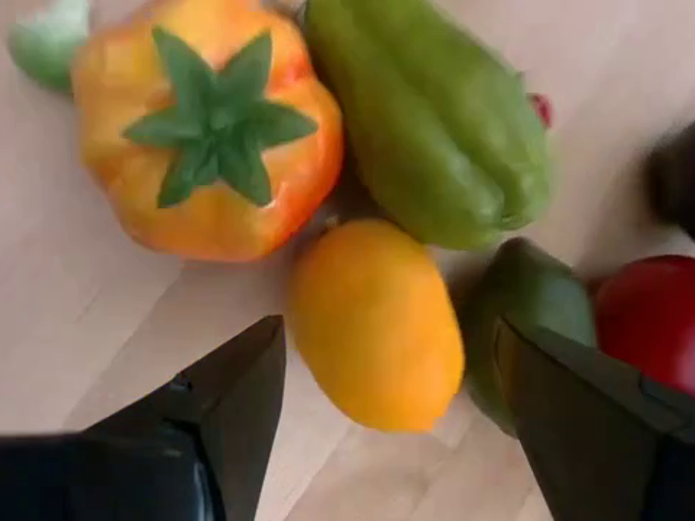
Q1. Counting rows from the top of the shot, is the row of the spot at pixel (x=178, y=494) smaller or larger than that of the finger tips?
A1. larger

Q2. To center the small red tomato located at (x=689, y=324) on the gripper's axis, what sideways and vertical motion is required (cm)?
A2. right: 12.3 centimetres, then down: 3.0 centimetres

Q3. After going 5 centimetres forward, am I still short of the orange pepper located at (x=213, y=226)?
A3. no

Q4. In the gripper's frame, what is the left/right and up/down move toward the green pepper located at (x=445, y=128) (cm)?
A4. right: 1.9 centimetres, then up: 4.4 centimetres

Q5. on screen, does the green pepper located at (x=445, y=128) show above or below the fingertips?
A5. above

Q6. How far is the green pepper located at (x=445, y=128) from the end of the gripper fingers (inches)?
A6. 2.5 inches

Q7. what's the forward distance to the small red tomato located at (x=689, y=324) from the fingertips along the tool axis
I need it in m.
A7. 0.063 metres

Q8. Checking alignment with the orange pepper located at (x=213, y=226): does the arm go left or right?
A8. left

